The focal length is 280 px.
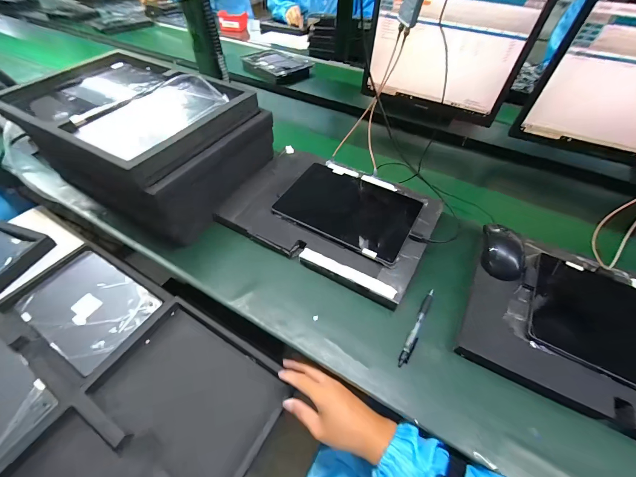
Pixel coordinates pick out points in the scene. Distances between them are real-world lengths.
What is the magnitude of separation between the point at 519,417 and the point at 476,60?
0.71 m

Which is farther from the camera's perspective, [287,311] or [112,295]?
[112,295]

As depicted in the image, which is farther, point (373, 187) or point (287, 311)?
point (373, 187)

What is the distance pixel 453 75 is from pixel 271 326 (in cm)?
73.1

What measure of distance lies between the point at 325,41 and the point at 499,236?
3.378 feet

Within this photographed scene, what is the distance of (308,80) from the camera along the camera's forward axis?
1.00 m

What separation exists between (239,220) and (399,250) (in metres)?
0.30

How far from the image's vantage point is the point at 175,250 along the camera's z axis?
1.703ft

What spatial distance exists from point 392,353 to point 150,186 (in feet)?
1.46

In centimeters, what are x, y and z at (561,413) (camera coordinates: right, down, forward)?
(31.1, 22.3, 35.3)

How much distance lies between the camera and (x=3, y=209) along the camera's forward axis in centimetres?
88.1

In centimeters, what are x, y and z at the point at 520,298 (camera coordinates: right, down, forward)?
(31.3, 9.3, 42.9)

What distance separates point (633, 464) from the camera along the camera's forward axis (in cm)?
33.5

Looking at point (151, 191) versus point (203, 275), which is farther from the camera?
point (203, 275)

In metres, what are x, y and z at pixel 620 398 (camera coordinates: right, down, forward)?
(0.380, 0.200, 0.348)

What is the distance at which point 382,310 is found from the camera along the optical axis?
0.45 metres

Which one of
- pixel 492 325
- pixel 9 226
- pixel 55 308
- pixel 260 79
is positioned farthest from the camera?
pixel 260 79

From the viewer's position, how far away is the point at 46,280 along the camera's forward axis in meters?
0.60

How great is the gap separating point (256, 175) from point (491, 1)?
2.023 ft

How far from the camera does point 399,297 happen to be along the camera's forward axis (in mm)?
439

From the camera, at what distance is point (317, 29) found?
106.9cm

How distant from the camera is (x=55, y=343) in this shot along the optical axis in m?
0.51

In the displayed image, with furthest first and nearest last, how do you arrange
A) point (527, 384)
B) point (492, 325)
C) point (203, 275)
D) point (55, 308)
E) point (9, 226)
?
1. point (9, 226)
2. point (55, 308)
3. point (203, 275)
4. point (492, 325)
5. point (527, 384)
